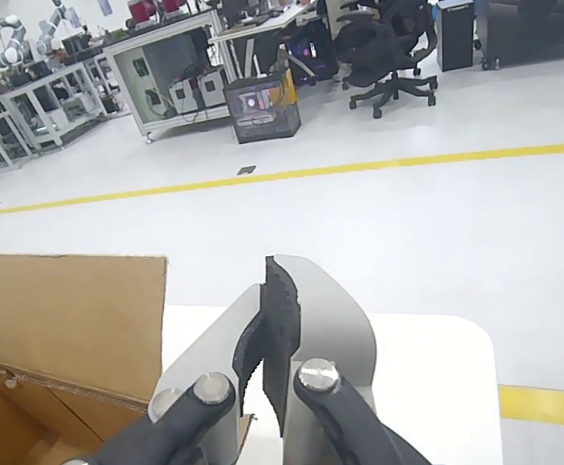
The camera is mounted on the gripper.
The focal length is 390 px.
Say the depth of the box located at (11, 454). roughly 1.4 ft
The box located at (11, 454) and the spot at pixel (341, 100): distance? roughly 11.0 ft
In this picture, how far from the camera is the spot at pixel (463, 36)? roughly 10.5 ft
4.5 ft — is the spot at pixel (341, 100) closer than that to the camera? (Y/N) N
